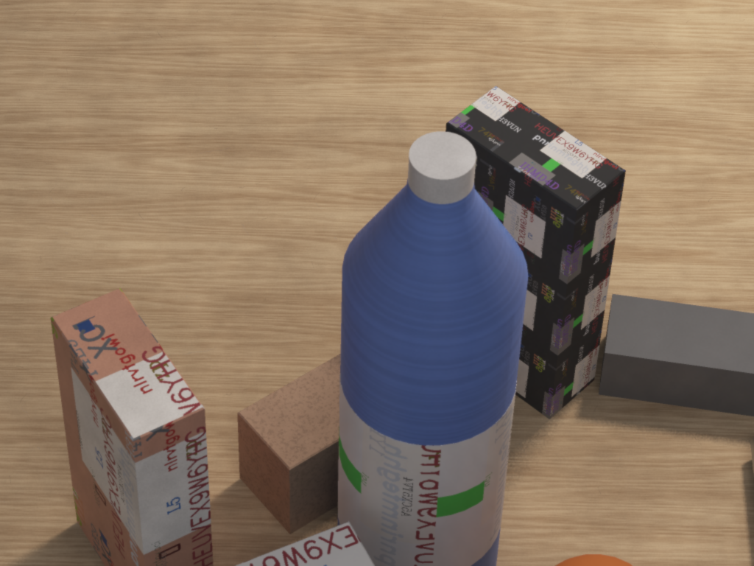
From the camera's point of view, which is nearer: the spot at pixel (395,142) or the box located at (553,236)?
A: the spot at pixel (395,142) B: the box located at (553,236)
Answer:
B
Tell me: the bottle located at (429,367) or the spot at pixel (617,247), which is nearer the camera?
A: the spot at pixel (617,247) B: the bottle located at (429,367)
Answer:
B
Distance of the spot at pixel (125,527) from the lens?
A: 2.03 m B: 0.67 m C: 1.16 m D: 0.38 m
Answer:
C
